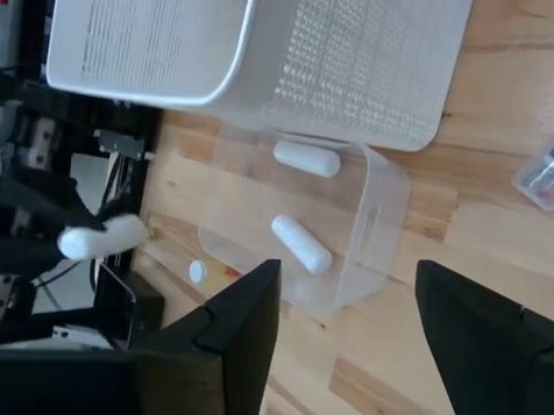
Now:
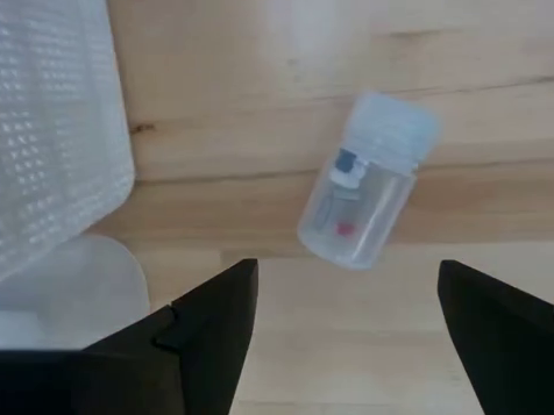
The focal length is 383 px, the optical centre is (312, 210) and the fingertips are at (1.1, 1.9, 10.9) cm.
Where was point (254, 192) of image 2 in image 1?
[491, 162]
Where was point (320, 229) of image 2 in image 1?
[526, 186]
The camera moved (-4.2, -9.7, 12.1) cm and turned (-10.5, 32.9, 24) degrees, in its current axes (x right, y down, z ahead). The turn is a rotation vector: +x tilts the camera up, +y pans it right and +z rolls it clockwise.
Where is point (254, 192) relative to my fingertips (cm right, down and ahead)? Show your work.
Same point in image 1: (491, 162)
Lens distortion: small
Corrected for the turn = (491, 162) rotated by (10.5, -32.9, -24) degrees = (219, 72)
Disparity in y = 72 - 192 = -120 px
Pixels from centre = 72 - 210 = -138 px
Depth = (focal length × move down - pixels from centre × move ahead) / disparity = (383 × (-9.7) - (-138) × 12.1) / (-120) = (-3715.1 - (-1669.8)) / (-120) = -2045.3 / (-120) = 17.0 cm
Right of the camera = (x - centre x) × depth / focal length = (254 - 312) × 17.0 / 383 = -2.6 cm
Down from the camera = (y - centre y) × depth / focal length = (192 - 210) × 17.0 / 383 = -0.8 cm
Offset = (right, down, depth) - fingertips = (-2.6, -0.8, 17.0) - (1.1, 1.9, 10.9) = (-3.7, -2.7, 6.1) cm
Would closing now pinch that exact spot? no
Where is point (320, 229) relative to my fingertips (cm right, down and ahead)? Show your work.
Same point in image 1: (526, 186)
Lens distortion: small
Corrected for the turn = (526, 186) rotated by (10.5, -32.9, -24) degrees = (256, 86)
Disparity in y = 86 - 229 = -143 px
Pixels from centre = 86 - 210 = -124 px
Depth = (focal length × move down - pixels from centre × move ahead) / disparity = (383 × (-9.7) - (-124) × 12.1) / (-143) = (-3715.1 - (-1500.4)) / (-143) = -2214.7 / (-143) = 15.5 cm
Right of the camera = (x - centre x) × depth / focal length = (320 - 312) × 15.5 / 383 = 0.3 cm
Down from the camera = (y - centre y) × depth / focal length = (229 - 210) × 15.5 / 383 = 0.8 cm
Offset = (right, down, depth) - fingertips = (0.3, 0.8, 15.5) - (1.1, 1.9, 10.9) = (-0.8, -1.1, 4.6) cm
Would closing now pinch that exact spot? no
